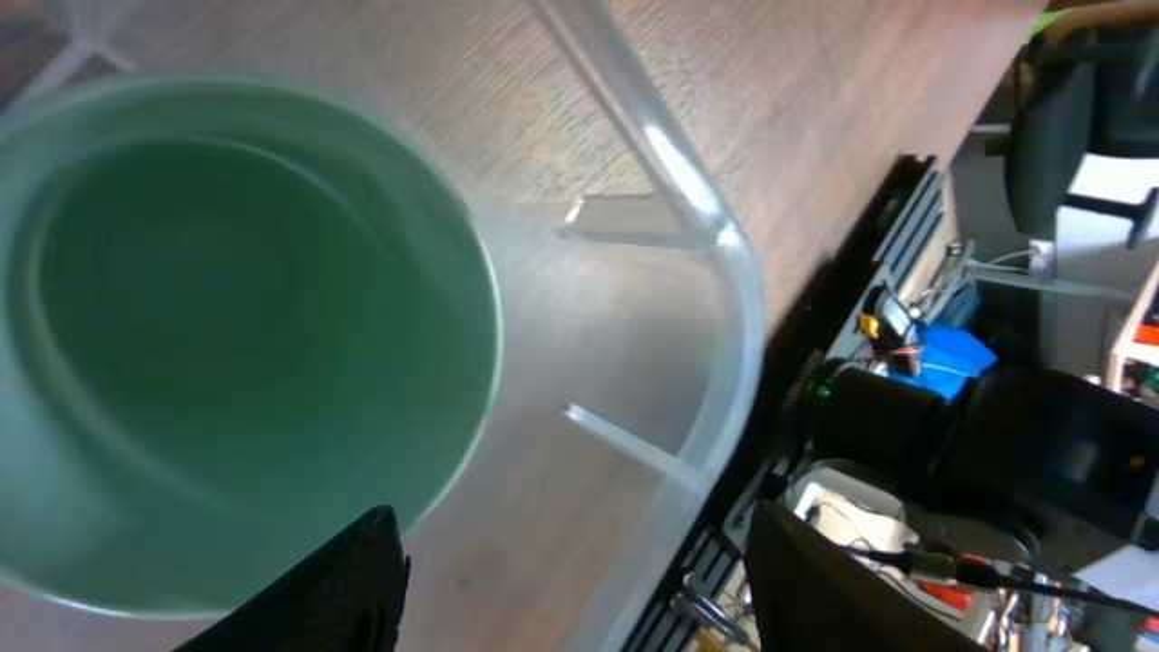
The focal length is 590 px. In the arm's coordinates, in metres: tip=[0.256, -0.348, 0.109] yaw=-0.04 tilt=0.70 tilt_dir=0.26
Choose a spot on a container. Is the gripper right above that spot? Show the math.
Container: at (509, 82)
Where the gripper would land: (354, 365)
Offset right in the picture ≈ 0.067 m
Offset up in the picture ≈ 0.086 m
Picture right, in the arm's axes = (cos(yaw), sin(yaw)) = (cos(-0.04), sin(-0.04)) = (0.999, -0.040)
Picture up, in the arm's axes = (-sin(yaw), cos(yaw)) = (0.040, 0.999)
Move = offset right × picture right + offset up × picture up = 0.067 × (0.999, -0.040) + 0.086 × (0.040, 0.999) = (0.070, 0.083) m
New position = tip + move = (0.256, -0.348) + (0.070, 0.083) = (0.326, -0.265) m
Length of the move = √(0.070² + 0.083²) = 0.109 m
Lined up (within 0.02 m)? 0.109 ≥ 0.02, so no
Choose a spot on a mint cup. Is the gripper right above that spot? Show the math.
Mint cup: at (250, 337)
Where the gripper would land: (354, 365)
Offset right in the picture ≈ -0.024 m
Offset up in the picture ≈ 0.010 m
Picture right, in the arm's axes = (cos(yaw), sin(yaw)) = (cos(-0.04), sin(-0.04)) = (0.999, -0.040)
Picture up, in the arm's axes = (-sin(yaw), cos(yaw)) = (0.040, 0.999)
Move = offset right × picture right + offset up × picture up = -0.024 × (0.999, -0.040) + 0.010 × (0.040, 0.999) = (-0.024, 0.011) m
New position = tip + move = (0.256, -0.348) + (-0.024, 0.011) = (0.232, -0.337) m
Length of the move = √((-0.024)² + 0.011²) = 0.026 m
Lined up (within 0.02 m)? 0.026 ≥ 0.02, so no
